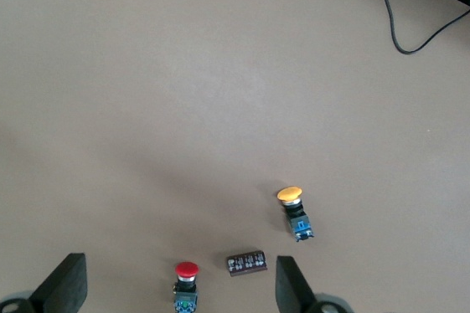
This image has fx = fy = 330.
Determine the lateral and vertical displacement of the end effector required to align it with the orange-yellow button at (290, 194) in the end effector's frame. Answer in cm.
15 to the right and 5 down
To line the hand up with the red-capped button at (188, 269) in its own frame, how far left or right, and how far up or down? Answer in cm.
1 to the left and 18 down
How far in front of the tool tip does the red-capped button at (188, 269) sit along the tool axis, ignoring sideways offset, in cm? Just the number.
35
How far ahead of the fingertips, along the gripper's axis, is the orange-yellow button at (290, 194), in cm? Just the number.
33
